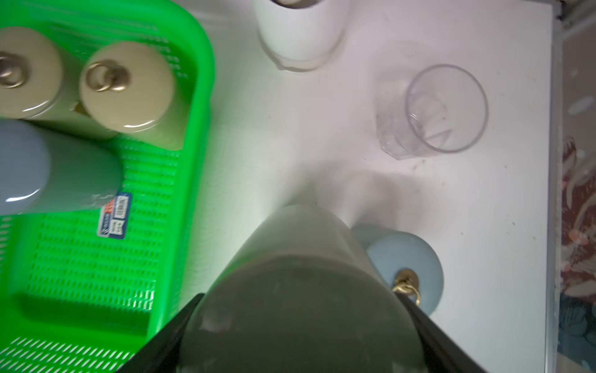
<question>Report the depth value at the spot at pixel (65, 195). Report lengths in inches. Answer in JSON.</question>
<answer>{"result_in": 7.9}</answer>
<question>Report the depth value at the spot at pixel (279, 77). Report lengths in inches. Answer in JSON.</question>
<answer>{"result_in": 11.5}</answer>
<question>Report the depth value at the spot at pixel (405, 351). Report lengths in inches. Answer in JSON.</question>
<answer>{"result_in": 2.4}</answer>
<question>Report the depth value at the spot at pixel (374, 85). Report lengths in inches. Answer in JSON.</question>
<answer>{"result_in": 11.7}</answer>
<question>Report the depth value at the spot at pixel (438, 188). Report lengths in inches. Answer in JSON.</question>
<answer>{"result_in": 11.5}</answer>
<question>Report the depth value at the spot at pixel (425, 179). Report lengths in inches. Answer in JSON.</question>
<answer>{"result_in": 11.5}</answer>
